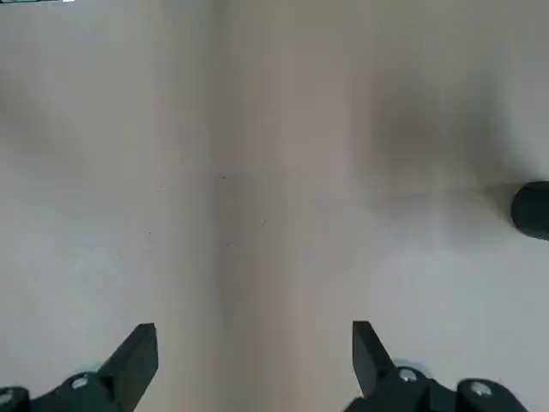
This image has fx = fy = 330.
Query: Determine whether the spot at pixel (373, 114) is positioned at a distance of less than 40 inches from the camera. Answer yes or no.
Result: yes
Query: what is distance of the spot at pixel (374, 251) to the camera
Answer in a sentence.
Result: The distance from the camera to the spot at pixel (374, 251) is 21.7 inches.
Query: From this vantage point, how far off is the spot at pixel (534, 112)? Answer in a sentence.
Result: The distance from the camera to the spot at pixel (534, 112) comes out to 20.9 inches.
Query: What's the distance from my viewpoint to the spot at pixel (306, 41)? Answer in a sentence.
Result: In camera coordinates, the spot at pixel (306, 41) has a depth of 20.8 inches.
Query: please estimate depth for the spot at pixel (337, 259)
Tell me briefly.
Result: The spot at pixel (337, 259) sits 21.8 inches from the camera.
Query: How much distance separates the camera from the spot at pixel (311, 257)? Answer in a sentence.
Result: The spot at pixel (311, 257) lies at roughly 21.8 inches from the camera.
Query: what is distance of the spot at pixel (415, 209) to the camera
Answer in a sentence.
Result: The spot at pixel (415, 209) is at a depth of 21.5 inches.
